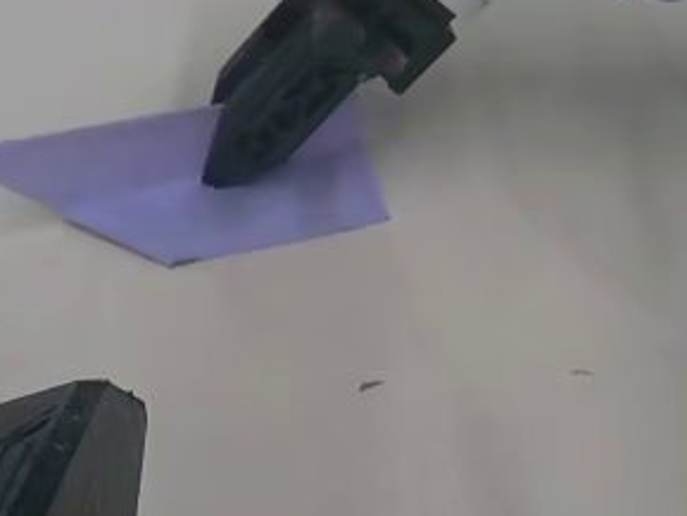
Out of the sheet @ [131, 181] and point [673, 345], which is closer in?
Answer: Point [673, 345]
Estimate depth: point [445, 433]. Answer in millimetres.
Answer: 252 millimetres
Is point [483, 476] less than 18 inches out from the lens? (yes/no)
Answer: Yes
